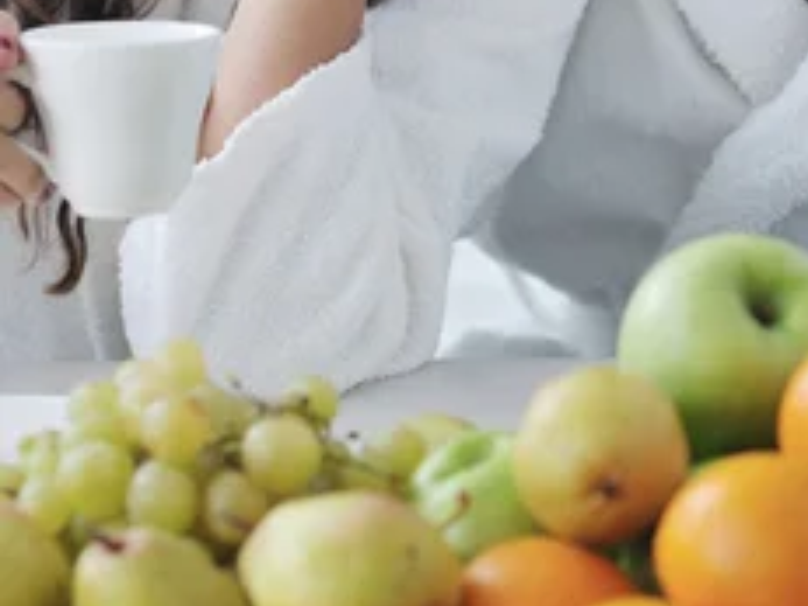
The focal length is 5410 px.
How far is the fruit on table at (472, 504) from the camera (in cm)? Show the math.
Opposite edges: (449, 439), (494, 546)
True span ≈ 3.5 cm
Apparent span = √((494 − 449)² + (546 − 439)²) = 116 px
Depth = focal length × true span / apparent span = 5410 × 3.5 / 116 = 163.2 cm
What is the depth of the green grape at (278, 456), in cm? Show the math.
Opposite edges: (282, 410), (282, 500)
True span ≈ 2.7 cm
Apparent span = 500 − 410 = 90 px
Depth = focal length × true span / apparent span = 5410 × 2.7 / 90 = 162.3 cm
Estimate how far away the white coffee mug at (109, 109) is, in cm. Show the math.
Opposite edges: (20, 44), (221, 44)
True span ≈ 7.0 cm
Apparent span = 221 − 20 = 201 px
Depth = focal length × true span / apparent span = 5410 × 7.0 / 201 = 188.4 cm
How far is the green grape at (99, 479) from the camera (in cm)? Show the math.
Opposite edges: (94, 440), (94, 528)
True span ≈ 2.6 cm
Apparent span = 528 − 440 = 88 px
Depth = focal length × true span / apparent span = 5410 × 2.6 / 88 = 159.8 cm
